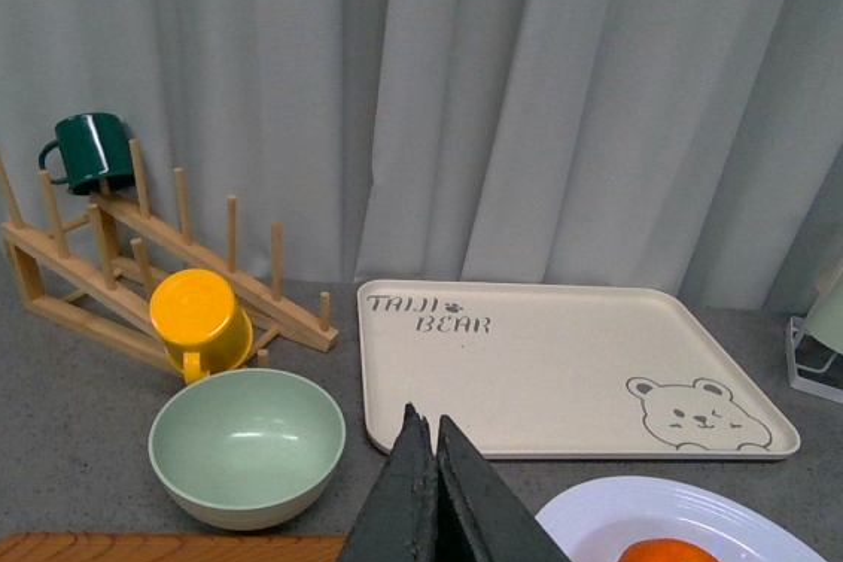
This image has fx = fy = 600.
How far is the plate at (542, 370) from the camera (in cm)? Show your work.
Physical size: about 39.7 cm
Edges: (362, 367), (747, 377)
Apparent size = sqrt((747 - 362)^2 + (377 - 367)^2) = 385 px
Depth = focal length * physical size / apparent size = 600 * 39.7 / 385 = 61.9 cm
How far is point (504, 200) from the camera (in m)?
0.648
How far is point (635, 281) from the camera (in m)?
0.730
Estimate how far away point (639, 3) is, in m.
0.553
